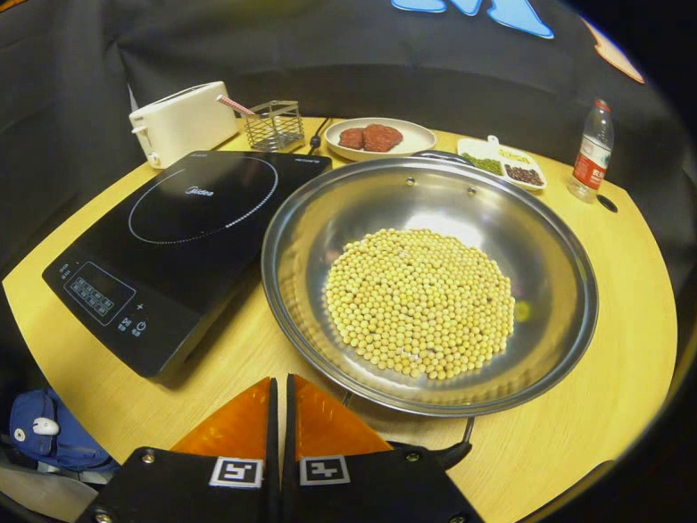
Give the depth of the surface at (387, 215) relative to the camera. No need to be exact. 30 cm.
Give the depth of the surface at (184, 108) relative to the camera. No need to be exact. 40 cm.
Give the depth of the surface at (310, 378) relative to the camera. No need to be exact. 20 cm.
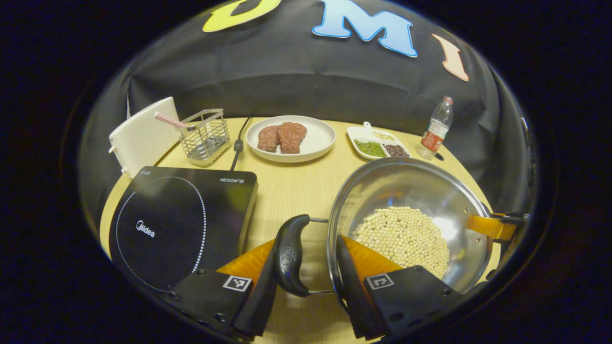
Give the depth of the surface at (263, 284) relative to the camera. No need to be exact. 7 cm.
Give the depth of the surface at (330, 241) relative to the camera. No need to be exact. 11 cm.
Give the depth of the surface at (387, 168) relative to the camera. No need to be exact. 20 cm.
